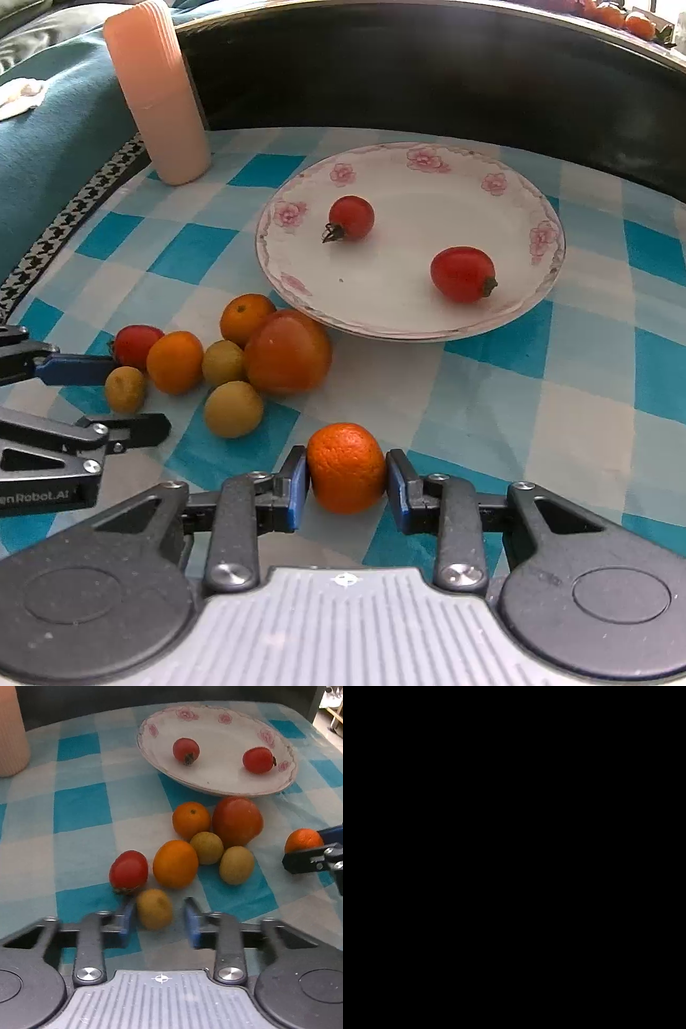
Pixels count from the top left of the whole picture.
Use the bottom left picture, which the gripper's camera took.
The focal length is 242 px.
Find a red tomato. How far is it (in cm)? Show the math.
Pixel: (128, 870)
Opposite edges: (110, 882), (147, 861)
Apparent span = √((147 - 110)² + (882 - 861)²) = 43 px
True span ≈ 2.9 cm
Distance = focal length · true span / apparent span = 242 · 2.9 / 43 = 16.3 cm
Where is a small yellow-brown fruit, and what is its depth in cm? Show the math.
Pixel: (154, 908)
Opposite edges: (152, 889), (157, 930)
Apparent span = √((157 - 152)² + (930 - 889)²) = 41 px
True span ≈ 2.7 cm
Distance = focal length · true span / apparent span = 242 · 2.7 / 41 = 15.9 cm
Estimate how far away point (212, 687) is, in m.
0.327
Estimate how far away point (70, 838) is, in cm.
19.9
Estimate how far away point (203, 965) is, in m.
0.148
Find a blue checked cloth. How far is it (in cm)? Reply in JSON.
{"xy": [82, 803], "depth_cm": 22.2}
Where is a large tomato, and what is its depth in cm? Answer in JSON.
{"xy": [237, 821], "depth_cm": 17.9}
